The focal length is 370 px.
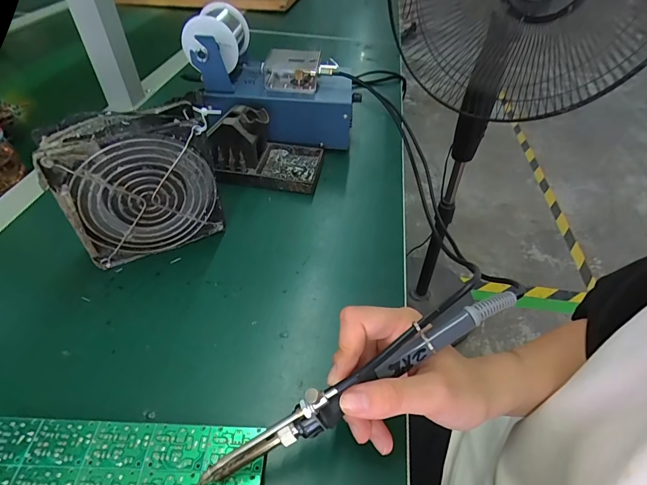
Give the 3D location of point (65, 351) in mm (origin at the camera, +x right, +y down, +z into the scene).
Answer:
(-196, 83, 281)

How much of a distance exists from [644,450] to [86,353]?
35.3 cm

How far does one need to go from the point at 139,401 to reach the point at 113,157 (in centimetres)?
17.8

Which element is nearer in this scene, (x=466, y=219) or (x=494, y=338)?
(x=494, y=338)

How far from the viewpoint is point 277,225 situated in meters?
0.392

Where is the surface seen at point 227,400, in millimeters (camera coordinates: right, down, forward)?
(-68, 112, 262)

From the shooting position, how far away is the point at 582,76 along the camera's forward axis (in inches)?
22.96

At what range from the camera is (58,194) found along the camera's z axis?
0.276m

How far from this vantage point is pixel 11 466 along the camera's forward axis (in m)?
0.214

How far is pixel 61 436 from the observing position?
0.226 metres

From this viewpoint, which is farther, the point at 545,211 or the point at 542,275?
the point at 545,211

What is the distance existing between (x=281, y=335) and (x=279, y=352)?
14 millimetres

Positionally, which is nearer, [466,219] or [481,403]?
[481,403]

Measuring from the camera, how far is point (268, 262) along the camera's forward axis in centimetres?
35.4

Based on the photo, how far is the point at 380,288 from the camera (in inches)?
13.48

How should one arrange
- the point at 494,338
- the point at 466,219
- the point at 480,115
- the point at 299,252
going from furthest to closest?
the point at 466,219 > the point at 494,338 > the point at 480,115 > the point at 299,252

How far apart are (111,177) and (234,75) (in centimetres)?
24.7

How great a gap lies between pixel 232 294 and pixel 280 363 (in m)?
0.078

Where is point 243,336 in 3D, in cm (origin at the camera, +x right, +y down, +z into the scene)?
(-6.4, 7.5, 29.6)

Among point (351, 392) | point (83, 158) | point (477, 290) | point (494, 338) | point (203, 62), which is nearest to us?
point (351, 392)

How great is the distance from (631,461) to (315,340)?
0.650 feet

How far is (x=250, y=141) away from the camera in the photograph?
40.8 cm

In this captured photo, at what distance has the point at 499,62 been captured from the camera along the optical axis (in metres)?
0.565
